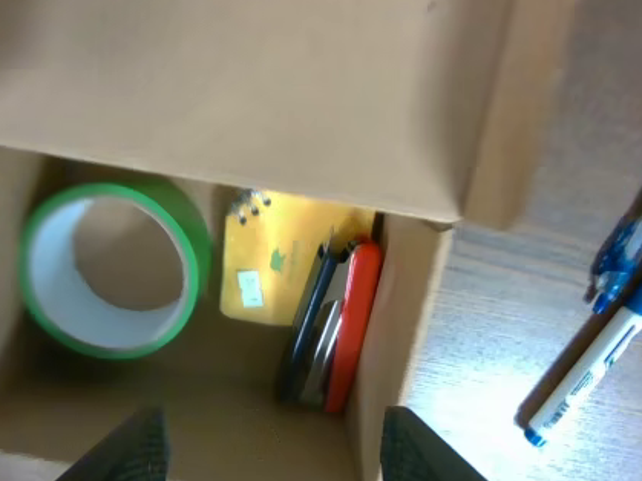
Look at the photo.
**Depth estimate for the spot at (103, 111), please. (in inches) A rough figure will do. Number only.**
7

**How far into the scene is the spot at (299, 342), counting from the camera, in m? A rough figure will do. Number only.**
0.28

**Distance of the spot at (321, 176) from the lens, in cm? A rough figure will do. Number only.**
19

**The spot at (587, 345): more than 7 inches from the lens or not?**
Yes

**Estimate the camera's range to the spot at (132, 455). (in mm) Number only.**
70

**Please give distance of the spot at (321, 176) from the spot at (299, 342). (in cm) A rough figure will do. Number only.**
12

